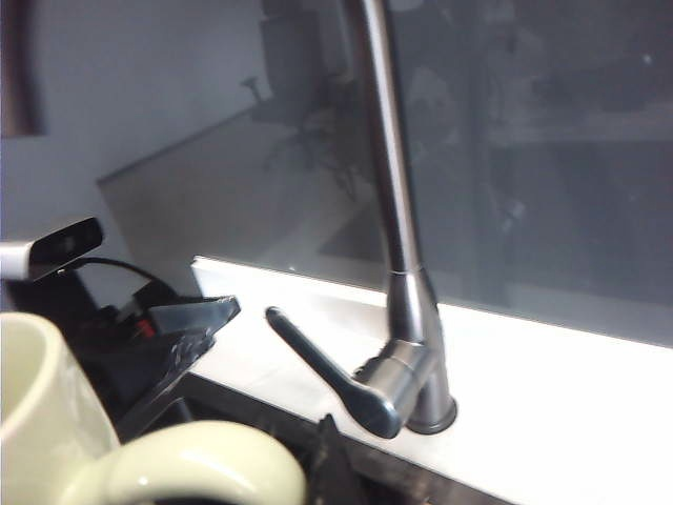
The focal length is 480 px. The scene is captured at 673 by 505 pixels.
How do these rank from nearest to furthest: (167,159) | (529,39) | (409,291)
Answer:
(529,39), (409,291), (167,159)

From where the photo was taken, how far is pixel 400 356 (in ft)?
1.088

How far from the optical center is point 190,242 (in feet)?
1.970

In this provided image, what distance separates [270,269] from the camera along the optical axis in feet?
1.787

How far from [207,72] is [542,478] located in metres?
0.425

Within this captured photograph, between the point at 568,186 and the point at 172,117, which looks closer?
the point at 568,186

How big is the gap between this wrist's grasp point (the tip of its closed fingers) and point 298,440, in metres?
0.322

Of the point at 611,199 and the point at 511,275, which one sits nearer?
the point at 611,199

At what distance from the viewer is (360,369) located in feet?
1.062

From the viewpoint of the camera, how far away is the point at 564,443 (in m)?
0.347

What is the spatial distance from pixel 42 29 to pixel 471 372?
588 millimetres

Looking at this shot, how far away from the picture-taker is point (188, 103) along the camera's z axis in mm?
473

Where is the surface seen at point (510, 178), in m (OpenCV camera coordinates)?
(0.117, -0.050, 0.334)

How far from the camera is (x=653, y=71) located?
0.259 m

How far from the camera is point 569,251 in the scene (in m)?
0.338

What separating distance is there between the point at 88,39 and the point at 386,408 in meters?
0.482

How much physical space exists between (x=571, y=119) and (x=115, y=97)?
46.6cm

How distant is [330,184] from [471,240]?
0.133 m

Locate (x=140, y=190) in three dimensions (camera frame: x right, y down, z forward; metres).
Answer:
(-0.253, -0.075, 0.600)

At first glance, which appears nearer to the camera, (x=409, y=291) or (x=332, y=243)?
(x=409, y=291)

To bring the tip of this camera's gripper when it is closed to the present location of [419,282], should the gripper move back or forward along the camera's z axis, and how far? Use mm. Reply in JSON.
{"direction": "forward", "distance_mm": 230}

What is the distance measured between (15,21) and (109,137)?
6.41 inches

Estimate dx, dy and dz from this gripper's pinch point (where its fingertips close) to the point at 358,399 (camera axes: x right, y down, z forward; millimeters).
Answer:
(19, 57, 209)

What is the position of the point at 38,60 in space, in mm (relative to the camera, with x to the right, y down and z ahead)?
(-365, -229, 575)

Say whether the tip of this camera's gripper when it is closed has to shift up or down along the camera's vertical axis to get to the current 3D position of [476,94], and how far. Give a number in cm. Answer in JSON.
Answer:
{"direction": "up", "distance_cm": 14.0}

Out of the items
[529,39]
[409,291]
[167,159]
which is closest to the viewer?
[529,39]

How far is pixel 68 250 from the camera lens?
0.308m
